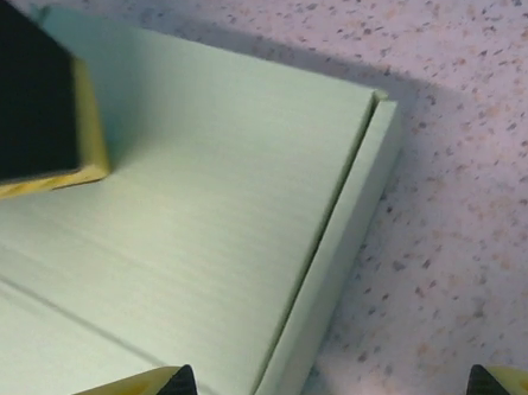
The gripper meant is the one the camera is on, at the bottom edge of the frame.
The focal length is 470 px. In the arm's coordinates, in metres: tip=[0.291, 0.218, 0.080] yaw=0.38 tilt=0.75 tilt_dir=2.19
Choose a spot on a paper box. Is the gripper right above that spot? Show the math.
Paper box: pixel (204, 224)
Spot straight below the gripper: (375, 369)
Offset right in the picture ≈ -0.046 m
Offset up in the picture ≈ 0.045 m
Picture right, in the arm's axes = (cos(yaw), sin(yaw)) = (cos(0.38), sin(0.38)) = (0.929, 0.371)
Picture up, in the arm's axes = (-sin(yaw), cos(yaw)) = (-0.371, 0.929)
Move = offset right * picture right + offset up * picture up = -0.046 * (0.929, 0.371) + 0.045 * (-0.371, 0.929) = (-0.059, 0.025) m
Target = tip + move = (0.291, 0.218) + (-0.059, 0.025) = (0.232, 0.243) m
Distance to move = sqrt((-0.059)^2 + 0.025^2) = 0.064 m
Lined up (within 0.02 m)? 0.064 >= 0.02, so no
